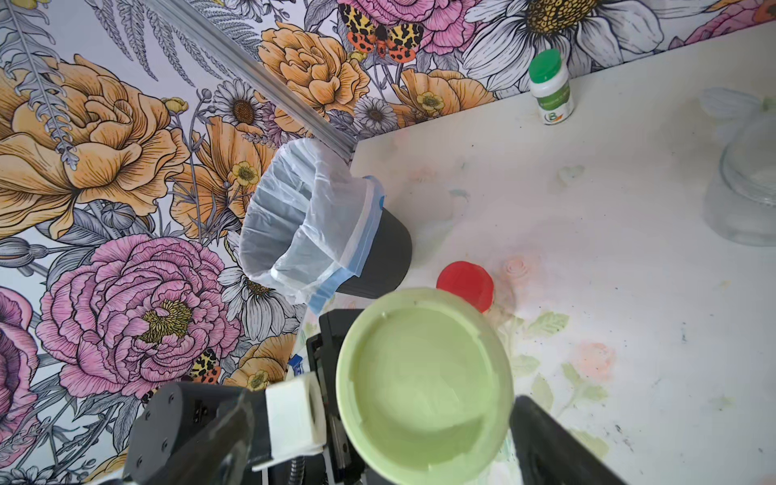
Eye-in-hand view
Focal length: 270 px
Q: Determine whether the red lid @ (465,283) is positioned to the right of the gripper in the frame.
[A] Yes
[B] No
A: A
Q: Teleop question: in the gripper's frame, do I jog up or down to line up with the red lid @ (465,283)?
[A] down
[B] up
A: A
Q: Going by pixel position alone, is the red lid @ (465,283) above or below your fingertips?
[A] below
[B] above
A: B
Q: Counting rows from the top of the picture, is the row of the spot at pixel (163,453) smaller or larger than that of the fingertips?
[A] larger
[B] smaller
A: A
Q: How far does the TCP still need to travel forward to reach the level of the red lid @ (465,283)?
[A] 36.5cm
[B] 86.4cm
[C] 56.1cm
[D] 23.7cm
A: D
